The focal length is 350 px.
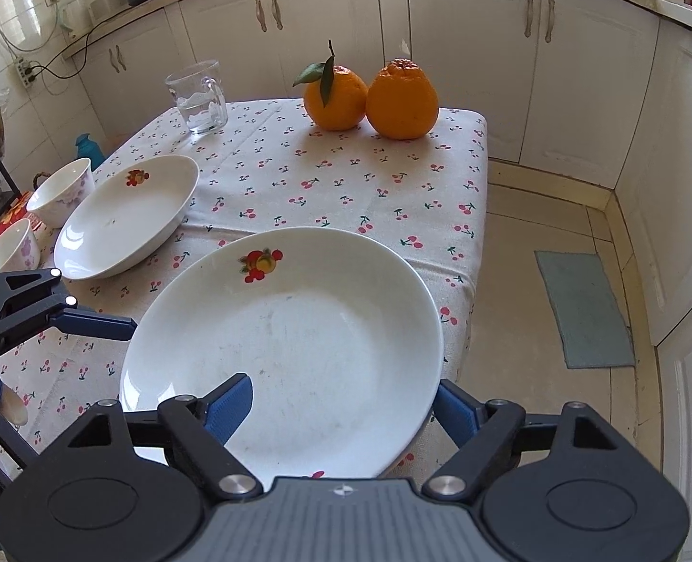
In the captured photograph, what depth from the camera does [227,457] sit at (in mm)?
62

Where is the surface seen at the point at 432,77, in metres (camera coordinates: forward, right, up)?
(0.955, 0.267, 0.635)

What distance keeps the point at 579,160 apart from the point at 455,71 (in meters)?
0.50

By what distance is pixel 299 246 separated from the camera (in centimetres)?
21.2

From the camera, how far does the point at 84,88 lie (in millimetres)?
1309

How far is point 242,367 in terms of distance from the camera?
0.18 m

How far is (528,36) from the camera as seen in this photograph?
728mm

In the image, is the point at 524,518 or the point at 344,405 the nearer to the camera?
the point at 524,518

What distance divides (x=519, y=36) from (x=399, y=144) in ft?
2.59

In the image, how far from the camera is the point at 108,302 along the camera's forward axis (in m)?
0.27

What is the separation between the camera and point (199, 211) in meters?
0.33

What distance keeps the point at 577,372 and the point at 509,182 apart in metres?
0.71

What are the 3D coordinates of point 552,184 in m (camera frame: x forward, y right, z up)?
(1.062, 0.718, 0.347)

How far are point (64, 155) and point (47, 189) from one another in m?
1.52

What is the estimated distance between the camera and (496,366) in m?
0.76

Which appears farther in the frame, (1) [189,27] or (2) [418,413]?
(1) [189,27]

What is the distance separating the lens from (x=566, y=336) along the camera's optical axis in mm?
767

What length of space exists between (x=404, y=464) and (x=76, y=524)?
6.41 inches

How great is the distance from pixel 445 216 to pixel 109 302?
11.87 inches

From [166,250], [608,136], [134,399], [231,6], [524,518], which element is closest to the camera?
[524,518]

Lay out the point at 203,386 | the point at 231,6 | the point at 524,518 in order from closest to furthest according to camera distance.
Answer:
the point at 524,518 < the point at 203,386 < the point at 231,6

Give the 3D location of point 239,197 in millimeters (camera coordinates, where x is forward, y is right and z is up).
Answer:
(334, -104, 84)

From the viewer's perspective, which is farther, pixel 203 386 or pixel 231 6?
pixel 231 6
